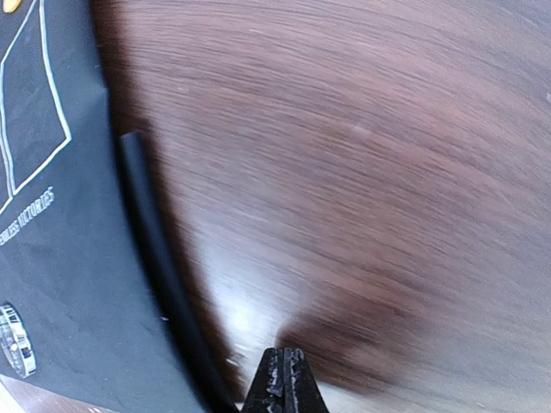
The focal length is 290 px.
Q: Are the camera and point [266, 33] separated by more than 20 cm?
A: No
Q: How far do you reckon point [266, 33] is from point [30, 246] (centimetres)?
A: About 15.4 cm.
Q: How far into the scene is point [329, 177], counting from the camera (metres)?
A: Looks like 0.084 m.
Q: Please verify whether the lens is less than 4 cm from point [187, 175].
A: No
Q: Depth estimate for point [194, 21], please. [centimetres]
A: Roughly 9.0 cm from the viewpoint.
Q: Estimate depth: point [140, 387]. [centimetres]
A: Point [140, 387] sits about 10.8 cm away.
